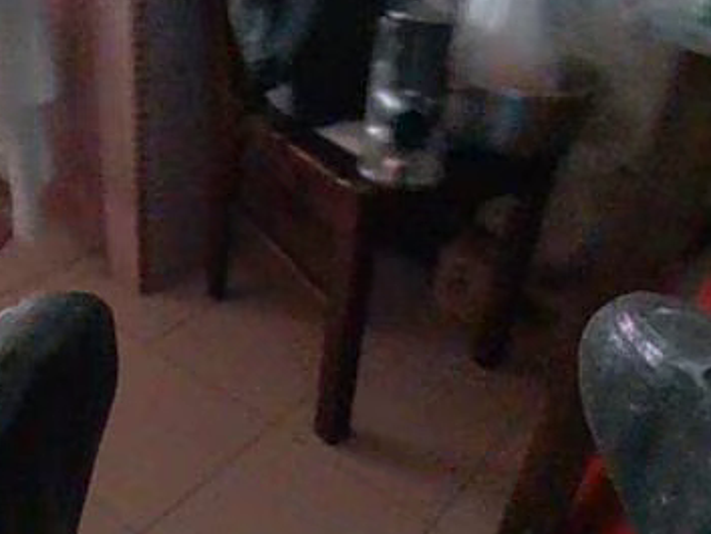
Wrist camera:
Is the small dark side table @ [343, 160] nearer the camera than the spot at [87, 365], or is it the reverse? the spot at [87, 365]
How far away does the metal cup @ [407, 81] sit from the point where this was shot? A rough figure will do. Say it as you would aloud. ninety-two centimetres
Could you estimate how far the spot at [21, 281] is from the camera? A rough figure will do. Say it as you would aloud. one hundred twenty-eight centimetres
